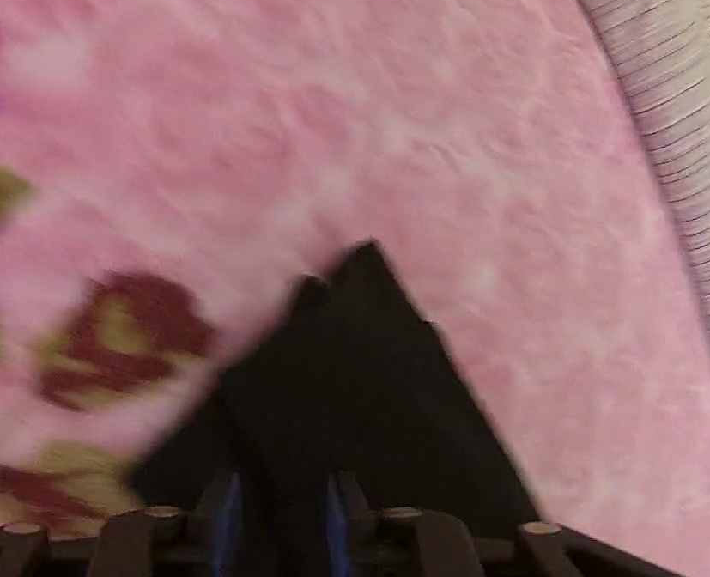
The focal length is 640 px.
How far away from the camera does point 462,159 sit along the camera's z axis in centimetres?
35.6

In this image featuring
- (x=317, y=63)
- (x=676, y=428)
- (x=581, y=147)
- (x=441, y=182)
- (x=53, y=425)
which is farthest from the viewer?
(x=676, y=428)

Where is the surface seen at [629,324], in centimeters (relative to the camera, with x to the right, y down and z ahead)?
(24.1, 2.9, 52.4)

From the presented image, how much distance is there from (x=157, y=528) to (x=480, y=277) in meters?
0.274

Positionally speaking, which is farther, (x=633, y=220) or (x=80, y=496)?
(x=633, y=220)

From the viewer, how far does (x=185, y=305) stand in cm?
21.5

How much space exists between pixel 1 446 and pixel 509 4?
46.3 centimetres

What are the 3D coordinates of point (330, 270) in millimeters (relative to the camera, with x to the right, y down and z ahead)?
(-10, -7, 267)

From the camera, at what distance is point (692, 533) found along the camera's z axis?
0.637m

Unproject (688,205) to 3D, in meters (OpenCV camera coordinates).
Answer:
(0.402, -0.103, 0.692)

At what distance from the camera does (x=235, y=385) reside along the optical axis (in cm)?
21.3

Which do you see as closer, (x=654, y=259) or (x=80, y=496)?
(x=80, y=496)

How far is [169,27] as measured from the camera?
0.232 meters

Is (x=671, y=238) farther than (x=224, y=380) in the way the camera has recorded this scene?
Yes

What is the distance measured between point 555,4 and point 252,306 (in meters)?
0.478

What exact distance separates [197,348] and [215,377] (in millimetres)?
12

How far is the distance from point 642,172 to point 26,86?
0.617 metres

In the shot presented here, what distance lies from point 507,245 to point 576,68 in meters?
0.277

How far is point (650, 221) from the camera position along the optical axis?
0.620 metres

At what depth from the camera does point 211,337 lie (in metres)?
0.220

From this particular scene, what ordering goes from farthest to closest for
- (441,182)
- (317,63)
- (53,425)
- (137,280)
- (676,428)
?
1. (676,428)
2. (441,182)
3. (317,63)
4. (137,280)
5. (53,425)

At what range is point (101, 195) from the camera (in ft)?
0.650

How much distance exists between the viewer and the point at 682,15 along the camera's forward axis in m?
0.615
